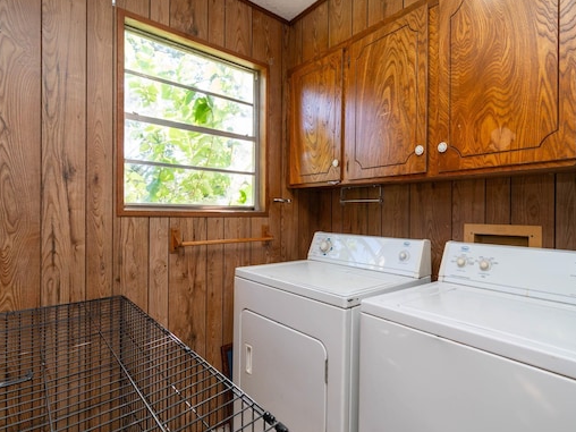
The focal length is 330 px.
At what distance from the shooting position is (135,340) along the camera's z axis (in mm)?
1492

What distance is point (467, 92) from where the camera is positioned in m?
1.37

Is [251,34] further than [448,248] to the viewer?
Yes

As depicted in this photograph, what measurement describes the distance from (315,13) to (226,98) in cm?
80

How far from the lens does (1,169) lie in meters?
1.38

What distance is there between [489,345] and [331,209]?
5.05 ft

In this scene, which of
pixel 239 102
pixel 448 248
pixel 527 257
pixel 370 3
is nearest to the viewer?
pixel 527 257

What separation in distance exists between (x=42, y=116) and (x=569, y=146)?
207 cm

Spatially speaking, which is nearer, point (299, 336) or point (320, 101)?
point (299, 336)

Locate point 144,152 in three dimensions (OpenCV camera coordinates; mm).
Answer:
(-776, -341, 1818)

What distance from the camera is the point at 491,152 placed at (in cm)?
131

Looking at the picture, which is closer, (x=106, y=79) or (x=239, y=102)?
(x=106, y=79)

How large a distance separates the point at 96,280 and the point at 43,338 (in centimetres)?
31

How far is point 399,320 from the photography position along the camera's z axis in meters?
1.08

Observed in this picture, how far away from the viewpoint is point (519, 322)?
0.98 m

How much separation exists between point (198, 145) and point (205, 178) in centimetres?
20

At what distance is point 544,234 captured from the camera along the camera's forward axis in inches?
55.8

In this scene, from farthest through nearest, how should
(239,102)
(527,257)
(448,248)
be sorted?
(239,102) > (448,248) > (527,257)

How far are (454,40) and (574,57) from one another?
1.49 ft

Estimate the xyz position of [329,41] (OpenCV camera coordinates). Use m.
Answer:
(0.26, -1.08, 2.09)

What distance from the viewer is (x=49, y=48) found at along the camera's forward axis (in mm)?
1491

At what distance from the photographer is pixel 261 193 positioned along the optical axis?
7.37 ft

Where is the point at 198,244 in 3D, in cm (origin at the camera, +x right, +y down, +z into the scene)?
(-49, 16, 184)
